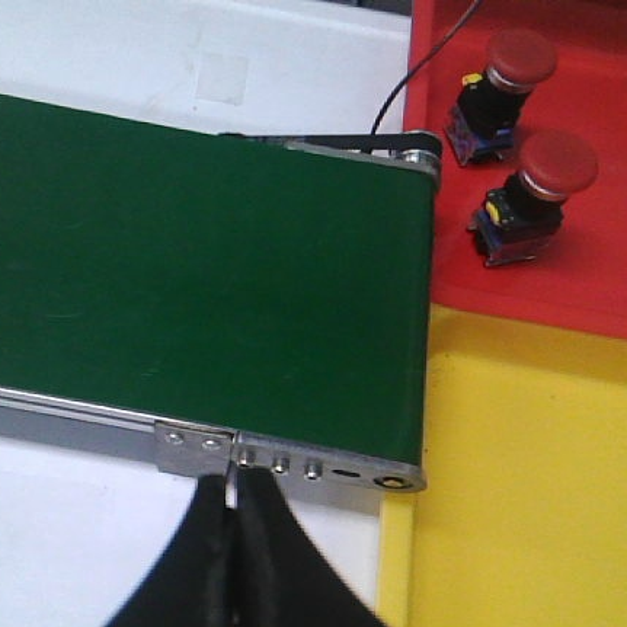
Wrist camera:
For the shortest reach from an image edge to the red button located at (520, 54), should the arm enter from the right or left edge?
Right.
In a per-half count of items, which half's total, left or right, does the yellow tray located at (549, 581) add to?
Right.
